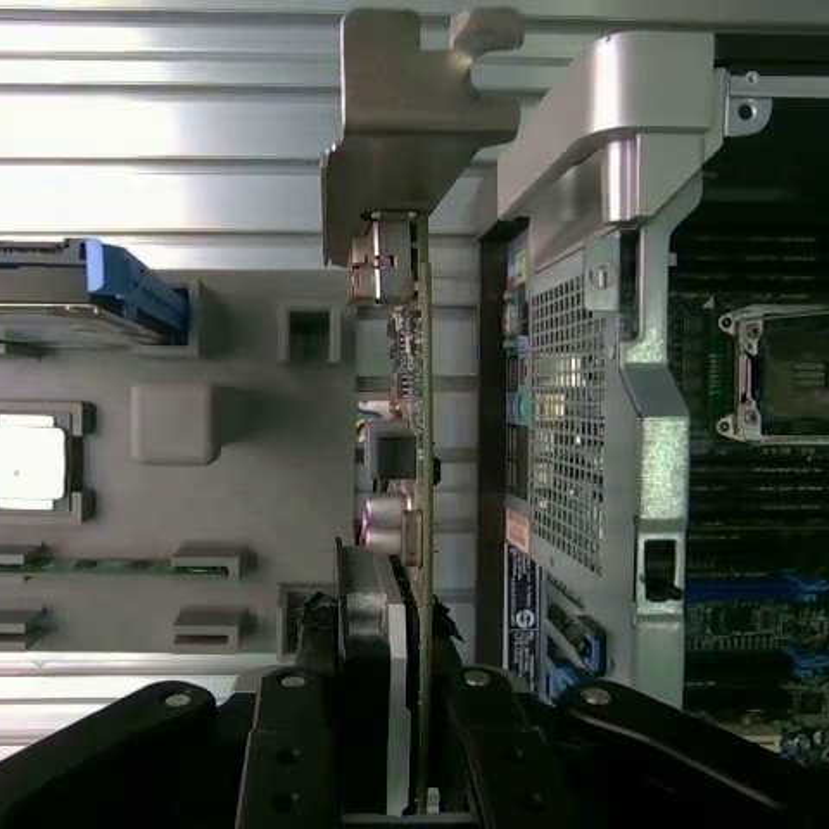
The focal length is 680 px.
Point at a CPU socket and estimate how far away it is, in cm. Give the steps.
Position in the image: (812, 367)
Edges: (806, 443), (808, 307)
Size in pixels = √((808 − 806)² + (443 − 307)²) = 136 px
Physical size ≈ 7.3 cm
Distance from the camera = focal length × physical size ÷ size in pixels = 680 × 7.3 ÷ 136 = 36.5 cm
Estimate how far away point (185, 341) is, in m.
0.331
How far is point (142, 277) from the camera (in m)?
0.250
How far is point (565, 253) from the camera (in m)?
0.272
